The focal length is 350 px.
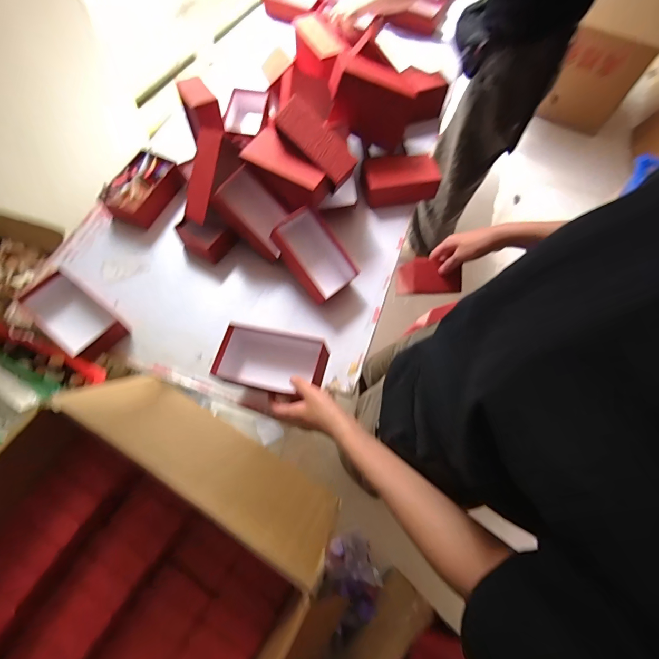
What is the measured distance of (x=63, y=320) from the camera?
622 mm

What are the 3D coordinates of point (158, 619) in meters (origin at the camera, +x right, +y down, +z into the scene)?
(-0.423, 0.718, 0.876)

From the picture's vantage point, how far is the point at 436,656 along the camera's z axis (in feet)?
2.26

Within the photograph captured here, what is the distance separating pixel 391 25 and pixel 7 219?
1232 millimetres

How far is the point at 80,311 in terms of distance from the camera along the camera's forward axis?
0.64 metres

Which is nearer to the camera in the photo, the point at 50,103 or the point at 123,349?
the point at 123,349

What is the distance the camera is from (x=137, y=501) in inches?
37.09

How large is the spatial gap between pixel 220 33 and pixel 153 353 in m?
2.47

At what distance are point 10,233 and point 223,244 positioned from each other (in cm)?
71.3

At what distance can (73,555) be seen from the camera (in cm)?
83.2

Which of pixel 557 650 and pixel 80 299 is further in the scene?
pixel 80 299

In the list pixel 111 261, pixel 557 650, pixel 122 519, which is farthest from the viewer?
pixel 122 519

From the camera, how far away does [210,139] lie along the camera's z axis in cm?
63.4

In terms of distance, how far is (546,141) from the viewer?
2204mm

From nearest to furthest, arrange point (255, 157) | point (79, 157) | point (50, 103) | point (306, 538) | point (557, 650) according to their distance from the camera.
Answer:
point (557, 650) → point (255, 157) → point (306, 538) → point (50, 103) → point (79, 157)

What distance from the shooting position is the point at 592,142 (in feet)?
7.25

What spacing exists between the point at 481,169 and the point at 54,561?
1.57 m

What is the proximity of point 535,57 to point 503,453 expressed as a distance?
3.327 ft

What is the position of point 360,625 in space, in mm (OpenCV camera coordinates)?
(81, 779, 931)

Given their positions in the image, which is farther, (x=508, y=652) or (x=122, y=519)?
(x=122, y=519)

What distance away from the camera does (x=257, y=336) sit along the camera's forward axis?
0.56 meters

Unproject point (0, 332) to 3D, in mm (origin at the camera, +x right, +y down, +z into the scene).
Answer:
(-938, 8, 1009)

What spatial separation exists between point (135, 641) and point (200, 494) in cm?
49.2
